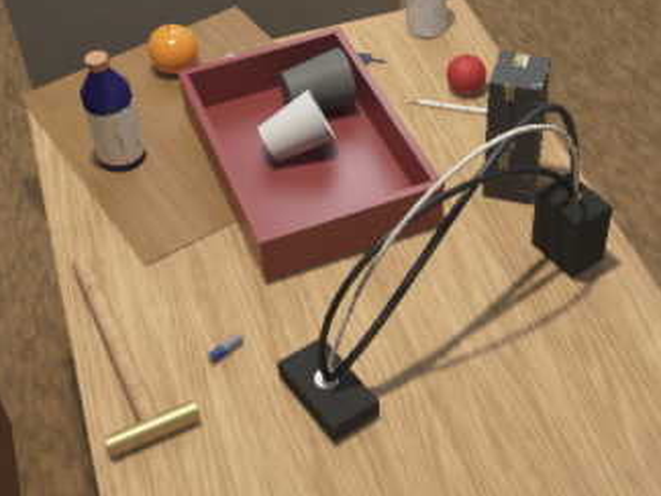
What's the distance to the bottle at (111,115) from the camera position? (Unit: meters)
I'd estimate 1.54 m.
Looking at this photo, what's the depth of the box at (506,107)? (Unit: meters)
About 1.41 m.
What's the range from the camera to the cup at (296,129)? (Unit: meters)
The cup at (296,129) sits about 1.56 m away.
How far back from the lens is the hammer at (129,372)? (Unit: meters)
I'd say 1.35 m.
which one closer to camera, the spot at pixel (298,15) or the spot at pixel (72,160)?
That's the spot at pixel (72,160).
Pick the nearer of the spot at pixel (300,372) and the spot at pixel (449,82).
I'd say the spot at pixel (300,372).
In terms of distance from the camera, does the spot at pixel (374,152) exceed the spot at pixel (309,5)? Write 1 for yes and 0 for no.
0
